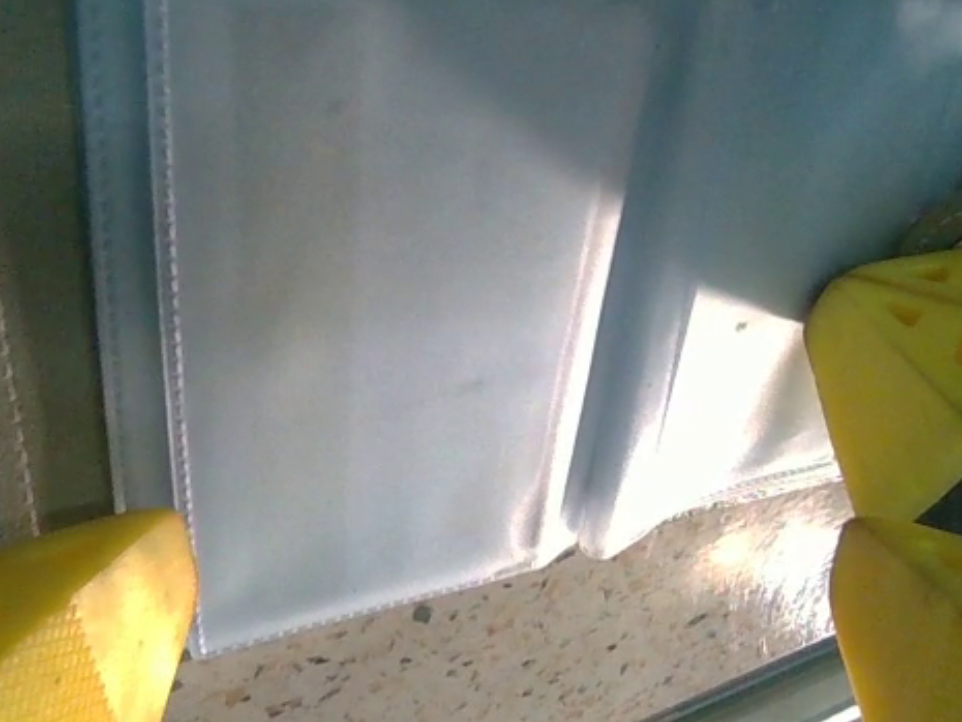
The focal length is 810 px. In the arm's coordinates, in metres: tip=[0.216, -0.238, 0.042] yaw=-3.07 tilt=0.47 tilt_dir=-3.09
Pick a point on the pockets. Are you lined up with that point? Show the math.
Pockets: pixel (375, 286)
Where the gripper would land: (432, 439)
Offset right in the picture ≈ -0.007 m
Offset up in the picture ≈ 0.026 m
Picture right, in the arm's axes = (cos(yaw), sin(yaw)) = (cos(-3.07), sin(-3.07)) = (-0.997, -0.072)
Picture up, in the arm's axes = (-sin(yaw), cos(yaw)) = (0.072, -0.997)
Move = offset right · picture right + offset up · picture up = -0.007 · (-0.997, -0.072) + 0.026 · (0.072, -0.997) = (0.009, -0.025) m
Goal = tip + move = (0.216, -0.238) + (0.009, -0.025) = (0.225, -0.263) m
Length of the move = √(0.009² + (-0.025)²) = 0.027 m
Lined up (within 0.02 m)? 0.027 ≥ 0.02, so no
